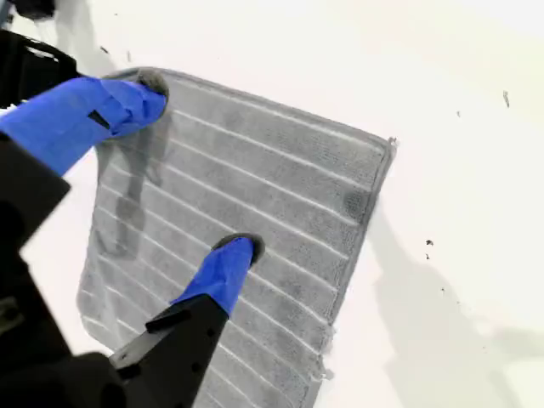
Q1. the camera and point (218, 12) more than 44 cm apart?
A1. nope

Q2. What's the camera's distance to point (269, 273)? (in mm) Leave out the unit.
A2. 284

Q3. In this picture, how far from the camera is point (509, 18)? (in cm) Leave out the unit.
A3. 19.8

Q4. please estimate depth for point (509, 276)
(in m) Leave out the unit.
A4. 0.200

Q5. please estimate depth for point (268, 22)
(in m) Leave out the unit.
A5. 0.271

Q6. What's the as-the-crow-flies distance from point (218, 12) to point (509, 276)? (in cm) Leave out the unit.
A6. 26.3

